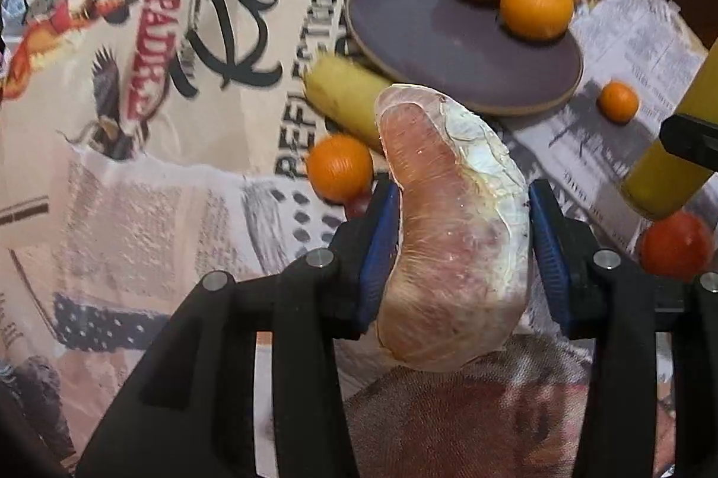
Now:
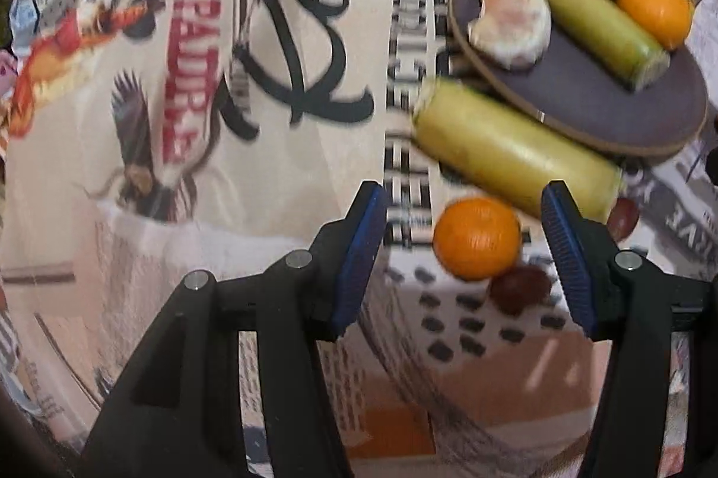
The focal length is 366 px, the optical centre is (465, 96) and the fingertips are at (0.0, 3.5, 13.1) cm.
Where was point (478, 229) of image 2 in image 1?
[337, 159]
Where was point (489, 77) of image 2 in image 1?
[370, 55]
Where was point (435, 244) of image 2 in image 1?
[307, 170]
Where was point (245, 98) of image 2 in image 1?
[191, 68]
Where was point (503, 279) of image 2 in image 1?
[354, 201]
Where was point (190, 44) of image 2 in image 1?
[155, 29]
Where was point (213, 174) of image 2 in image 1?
[162, 120]
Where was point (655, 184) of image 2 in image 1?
[515, 145]
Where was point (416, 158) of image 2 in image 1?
[308, 114]
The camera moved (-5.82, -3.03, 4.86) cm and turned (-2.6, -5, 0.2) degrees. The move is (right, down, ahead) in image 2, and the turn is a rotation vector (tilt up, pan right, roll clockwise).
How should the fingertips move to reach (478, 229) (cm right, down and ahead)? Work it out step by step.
Same point in image 1: (337, 159)
Lens distortion: too large to triangulate
Depth by eye: about 14.1 cm
Right of the camera: about 0.5 cm
Down from the camera: about 5.4 cm
From the fingertips = (right, down, depth) - fingertips = (0.5, 5.4, 14.1) - (0.0, 3.5, 13.1) = (0.5, 1.9, 1.0) cm
Would the fingertips close on that exact spot? no
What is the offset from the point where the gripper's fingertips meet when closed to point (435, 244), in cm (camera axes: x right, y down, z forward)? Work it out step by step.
Same point in image 1: (307, 170)
Lens distortion: large, but it has little effect on this depth
Without the rotation = (307, 170) rotated by (2.6, 5, -0.2) degrees = (345, 151)
Parallax in y = 151 - 244 = -93 px
Pixels from centre = 151 - 96 = 55 px
Depth = (focal length * move down - pixels from centre * move ahead) / parallax = (366 * (-3.03) - 55 * 4.86) / (-93) = (-1108.98 - 267.3) / (-93) = -1376.28 / (-93) = 14.8 cm
Right of the camera: about -1.3 cm
Down from the camera: about 6.4 cm
From the fingertips = (right, down, depth) - fingertips = (-1.3, 6.4, 14.8) - (0.0, 3.5, 13.1) = (-1.3, 2.9, 1.7) cm
Would the fingertips close on that exact spot? no
